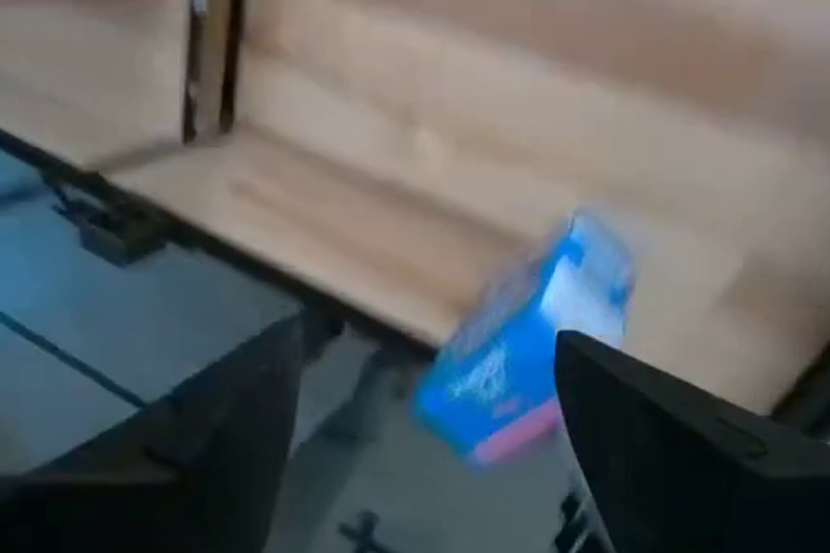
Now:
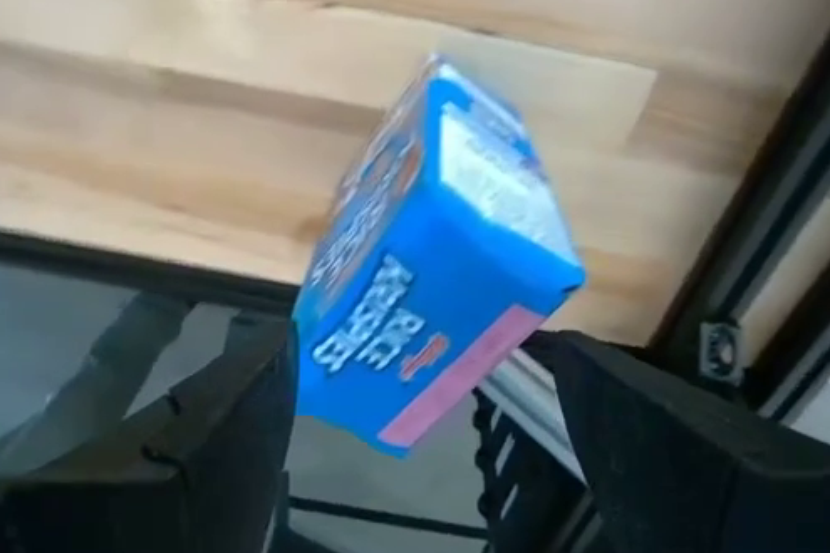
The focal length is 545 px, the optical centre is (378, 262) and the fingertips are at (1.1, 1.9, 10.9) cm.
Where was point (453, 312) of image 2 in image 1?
[532, 384]
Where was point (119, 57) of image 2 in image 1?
[364, 170]
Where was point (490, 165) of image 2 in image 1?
[579, 299]
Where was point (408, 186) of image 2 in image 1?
[519, 303]
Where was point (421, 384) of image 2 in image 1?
[505, 422]
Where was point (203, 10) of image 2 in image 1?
[429, 154]
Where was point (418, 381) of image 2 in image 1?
[499, 415]
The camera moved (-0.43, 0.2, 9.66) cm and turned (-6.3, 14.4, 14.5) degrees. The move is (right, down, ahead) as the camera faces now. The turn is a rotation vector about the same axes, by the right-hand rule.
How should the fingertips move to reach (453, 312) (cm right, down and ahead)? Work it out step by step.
Same point in image 1: (532, 384)
Lens distortion: small
Corrected for the turn = (532, 384) rotated by (6.3, -14.4, -14.5) degrees = (408, 296)
Disparity in x = 408 − 453 = -45 px
Pixels from centre = 408 − 378 = 30 px
Depth = (focal length × move right − pixels from centre × move ahead) ÷ disparity = (545 × (-0.43) − 30 × 9.66) ÷ (-45) = (-234.35 − 289.8) ÷ (-45) = -524.15 ÷ (-45) = 11.6 cm
Right of the camera = (x − centre x) × depth ÷ focal length = (453 − 378) × 11.6 ÷ 545 = 1.6 cm
Down from the camera = (y − centre y) × depth ÷ focal length = (312 − 262) × 11.6 ÷ 545 = 1.1 cm
From the fingertips = (right, down, depth) − fingertips = (1.6, 1.1, 11.6) − (1.1, 1.9, 10.9) = (0.5, -0.8, 0.7) cm
Would the fingertips close on that exact spot? maybe
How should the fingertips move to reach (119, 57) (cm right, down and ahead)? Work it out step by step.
Same point in image 1: (364, 170)
Lens distortion: small
Corrected for the turn = (364, 170) rotated by (6.3, -14.4, -14.5) degrees = (190, 127)
Disparity in x = 190 − 119 = 71 px
Pixels from centre = 190 − 378 = -188 px
Depth = (focal length × move right − pixels from centre × move ahead) ÷ disparity = (545 × (-0.43) − (-188) × 9.66) ÷ 71 = (-234.35 − (-1816.08)) ÷ 71 = 1581.73 ÷ 71 = 22.3 cm
Right of the camera = (x − centre x) × depth ÷ focal length = (119 − 378) × 22.3 ÷ 545 = -10.6 cm
Down from the camera = (y − centre y) × depth ÷ focal length = (57 − 262) × 22.3 ÷ 545 = -8.4 cm
From the fingertips = (right, down, depth) − fingertips = (-10.6, -8.4, 22.3) − (1.1, 1.9, 10.9) = (-11.7, -10.3, 11.4) cm
Would the fingertips close on that exact spot? no
